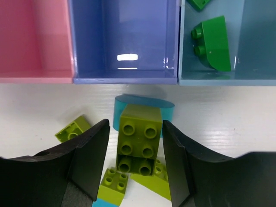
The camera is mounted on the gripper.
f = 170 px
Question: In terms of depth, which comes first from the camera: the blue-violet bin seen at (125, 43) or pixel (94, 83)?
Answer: Pixel (94, 83), I think.

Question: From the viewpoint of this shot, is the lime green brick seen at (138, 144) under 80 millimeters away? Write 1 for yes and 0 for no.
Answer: 0

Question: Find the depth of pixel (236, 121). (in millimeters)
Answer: Depth: 196 millimeters.

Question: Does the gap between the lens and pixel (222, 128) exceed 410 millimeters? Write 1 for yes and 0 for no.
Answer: 0

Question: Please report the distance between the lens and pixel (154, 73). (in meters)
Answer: The camera is 0.153 meters from pixel (154, 73).

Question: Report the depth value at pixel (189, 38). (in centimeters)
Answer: Pixel (189, 38) sits about 17.8 centimeters away.

